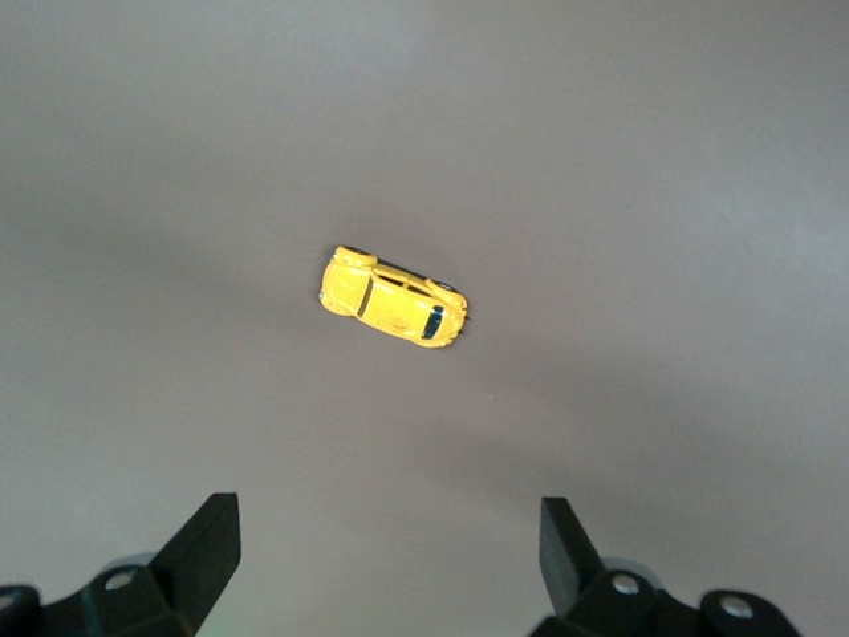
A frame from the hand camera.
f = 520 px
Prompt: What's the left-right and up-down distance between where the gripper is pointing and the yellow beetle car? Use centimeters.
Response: right: 0.5 cm, up: 4.6 cm

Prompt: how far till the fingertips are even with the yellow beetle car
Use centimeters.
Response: 19.6 cm

